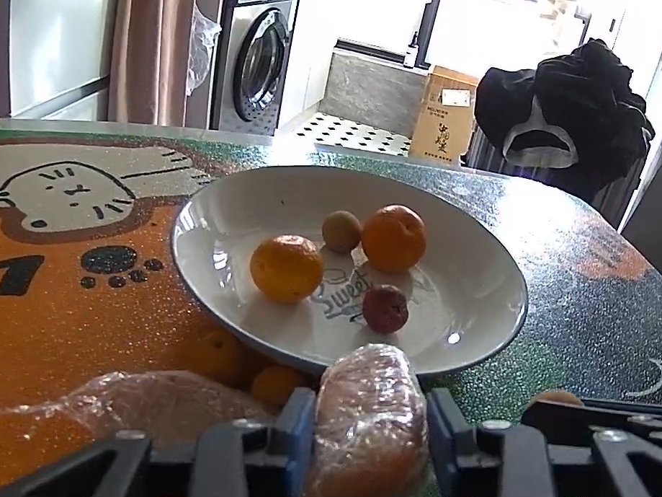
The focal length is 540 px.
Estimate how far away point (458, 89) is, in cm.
236.8
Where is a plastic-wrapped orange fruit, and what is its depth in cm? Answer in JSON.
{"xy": [370, 428], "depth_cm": 12.7}
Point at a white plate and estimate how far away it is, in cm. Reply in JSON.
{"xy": [473, 254], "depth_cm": 34.5}
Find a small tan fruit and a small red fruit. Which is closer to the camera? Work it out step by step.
Small tan fruit: pixel (341, 231), depth: about 34.4 cm
Small red fruit: pixel (384, 306), depth: about 28.5 cm
Compare the depths: 28.5 < 34.4
Closer: small red fruit
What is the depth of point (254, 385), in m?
0.232
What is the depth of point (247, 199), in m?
0.345
